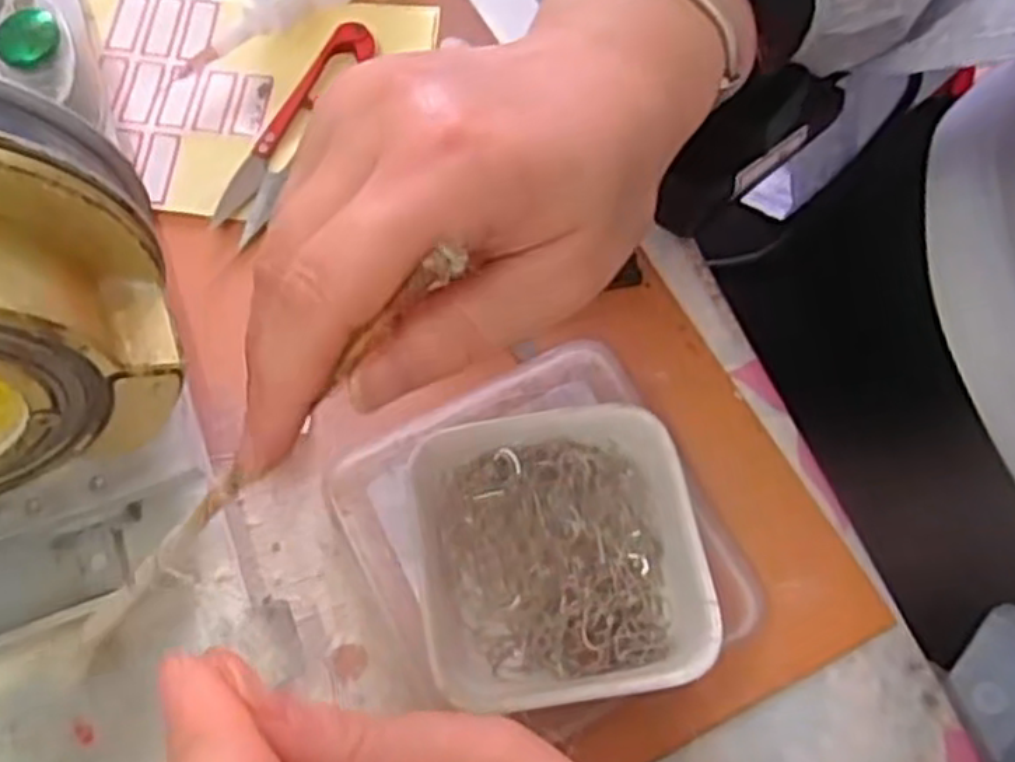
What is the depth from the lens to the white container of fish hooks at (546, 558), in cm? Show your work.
Edge pixels: (417, 594), (705, 548)
Physical size across the line of sight ≈ 8.8 cm
Size in the image = √((705 − 417)² + (594 − 548)²) = 292 px
Focal length ≈ 940 px
Distance from the camera = focal length × physical size / size in the image = 940 × 8.8 / 292 = 28.3 cm
